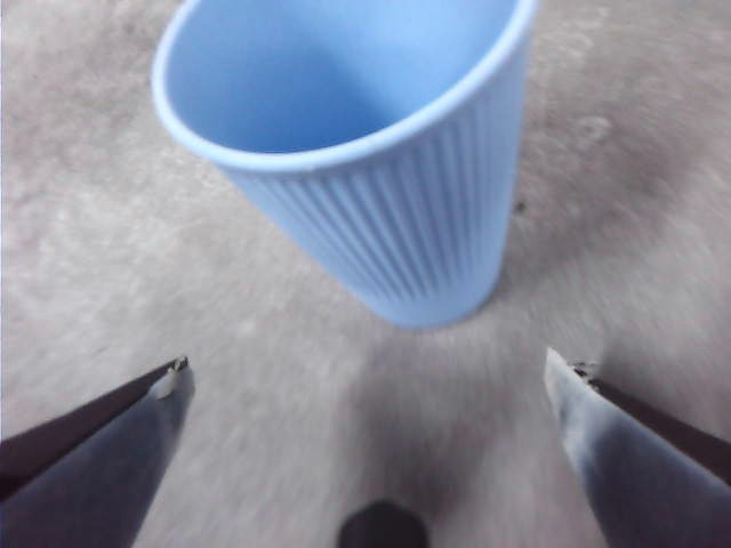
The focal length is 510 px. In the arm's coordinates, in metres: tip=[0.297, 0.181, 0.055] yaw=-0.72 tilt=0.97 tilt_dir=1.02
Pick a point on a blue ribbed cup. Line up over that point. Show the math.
Blue ribbed cup: at (363, 120)
Where the gripper would land: (402, 421)
Gap right in the picture ≈ -0.002 m
Gap up in the picture ≈ 0.086 m
Picture right, in the arm's axes = (cos(yaw), sin(yaw)) = (cos(-0.72), sin(-0.72)) = (0.752, -0.659)
Picture up, in the arm's axes = (-sin(yaw), cos(yaw)) = (0.659, 0.752)
Move = gap right * picture right + gap up * picture up = -0.002 * (0.752, -0.659) + 0.086 * (0.659, 0.752) = (0.055, 0.066) m
Goal = tip + move = (0.297, 0.181) + (0.055, 0.066) = (0.352, 0.247) m
Distance to move = sqrt(0.055^2 + 0.066^2) = 0.086 m
Lined up already (within 0.02 m)? 0.086 >= 0.02, so no
